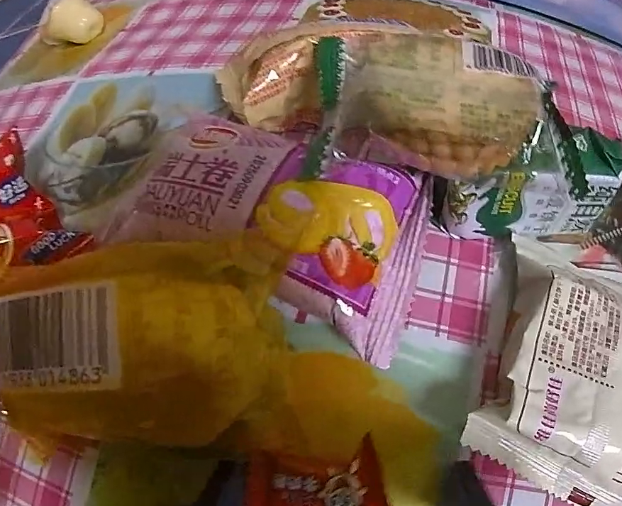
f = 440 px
Estimate how far from the lens the small red packet @ column 323, row 490 is. Report lengths in mm.
About 110 mm
As seen in the photo, which lies farther from the camera: the point at column 59, row 95 or the point at column 105, row 469?
The point at column 59, row 95
I need to know: is the point at column 294, row 370 nearer the camera than the point at column 569, row 365 is? Yes or no?
No
Find the depth of the point at column 319, row 176. Report lengths in mm.
About 122 mm
Range to the point at column 296, row 297? Report lengths in mm.
About 119 mm
Compute the norm of the vector from the point at column 569, row 365 to the point at column 105, row 469. Report lengths in mm.
About 149 mm
How much distance separates the camera from the point at column 259, row 443? Report lengths in mm.
About 118 mm
How far off is the point at column 59, row 95 from the small red packet @ column 323, row 490? Report lengths in mm.
About 268 mm
